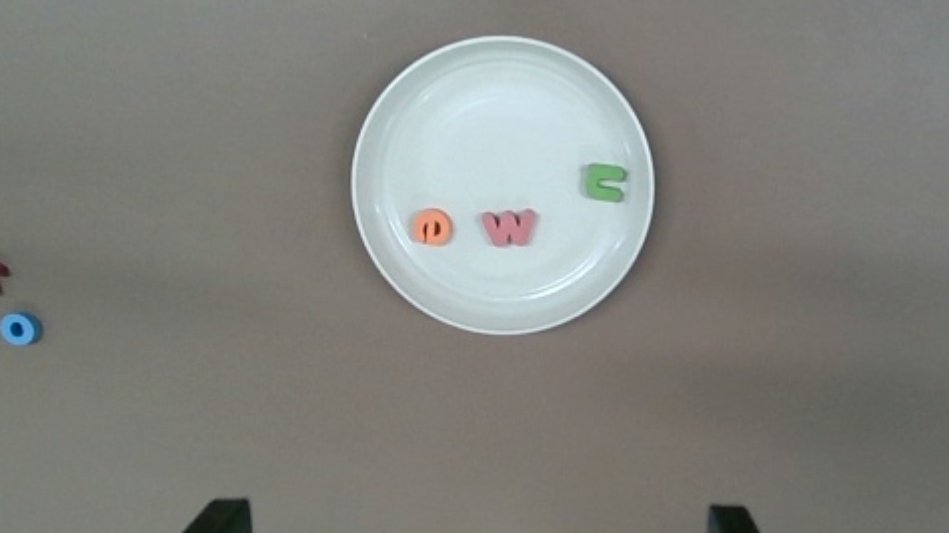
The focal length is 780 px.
Say how far the tool tip is from the plate at 499,127. -> The plate at 499,127 is 37.8 cm away.
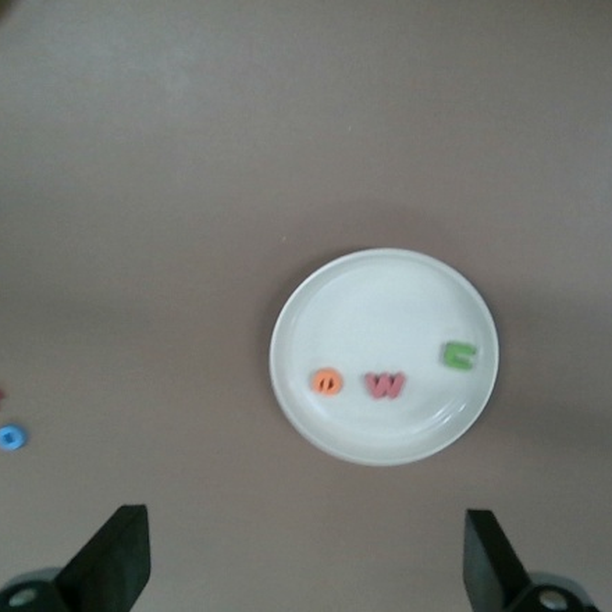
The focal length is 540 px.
Say how far the tool tip is from the plate at 385,344. -> The plate at 385,344 is 32.7 cm away.
